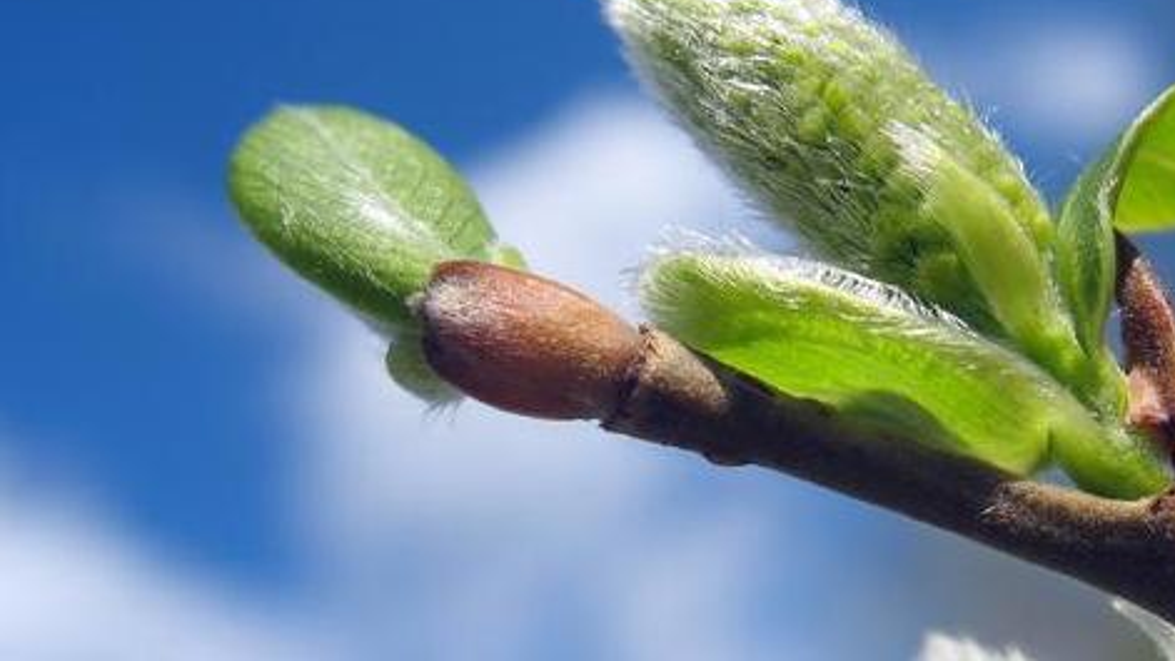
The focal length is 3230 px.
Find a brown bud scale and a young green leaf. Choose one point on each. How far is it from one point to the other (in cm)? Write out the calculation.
Brown bud scale: at (525, 342), depth ≈ 10.0 cm
Young green leaf: at (889, 362), depth ≈ 10.2 cm
Gap across the image ≈ 1.1 cm
Depth gap = 10.2 - 10.0 = 0.2 cm
Straight-line distance = √(gap across the image² + depth gap²) = √(1.1² + 0.2²) = 1.1 cm
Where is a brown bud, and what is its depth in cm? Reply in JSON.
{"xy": [1153, 352], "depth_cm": 10.6}
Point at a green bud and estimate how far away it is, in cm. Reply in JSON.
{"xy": [836, 130], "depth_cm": 10.6}
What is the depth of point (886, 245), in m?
0.11
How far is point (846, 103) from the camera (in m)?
0.11
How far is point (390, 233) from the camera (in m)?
0.10
